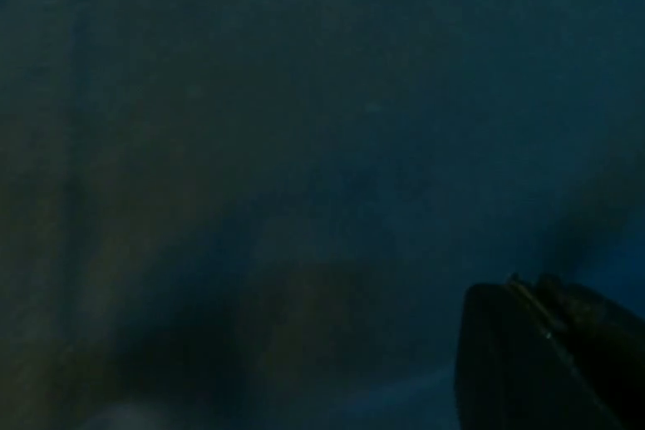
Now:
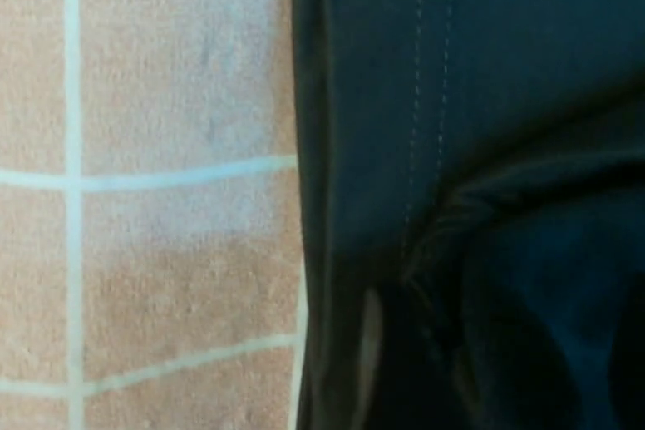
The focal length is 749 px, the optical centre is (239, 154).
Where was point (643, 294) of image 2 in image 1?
on the gripper
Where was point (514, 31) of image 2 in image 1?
out of view
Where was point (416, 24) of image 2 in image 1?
out of view
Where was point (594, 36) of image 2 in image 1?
out of view
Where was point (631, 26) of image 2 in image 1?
out of view
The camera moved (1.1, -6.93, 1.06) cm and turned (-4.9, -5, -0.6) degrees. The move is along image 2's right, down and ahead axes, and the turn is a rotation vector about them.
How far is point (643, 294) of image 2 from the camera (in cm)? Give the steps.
Same point in image 1: it moves with the camera, so can't triangulate
Estimated depth ≈ 11.2 cm
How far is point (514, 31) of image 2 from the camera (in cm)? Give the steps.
Same point in image 1: out of view, so can't triangulate
Estimated depth ≈ 13.5 cm
